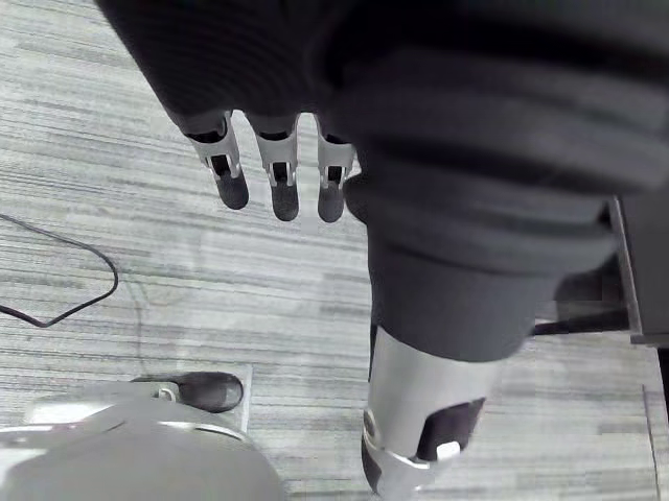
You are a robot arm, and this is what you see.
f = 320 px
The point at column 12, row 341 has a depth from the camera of 49.5 centimetres.
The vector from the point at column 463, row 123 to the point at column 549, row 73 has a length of 1.2 centimetres.
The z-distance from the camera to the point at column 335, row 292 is 64.4 centimetres.
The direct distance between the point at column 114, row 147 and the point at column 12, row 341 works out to 37.0 centimetres.
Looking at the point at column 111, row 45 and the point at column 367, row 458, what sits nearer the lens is the point at column 367, row 458.
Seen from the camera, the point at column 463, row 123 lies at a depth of 4.9 centimetres.
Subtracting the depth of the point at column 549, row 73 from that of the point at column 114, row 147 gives 55.2 centimetres.
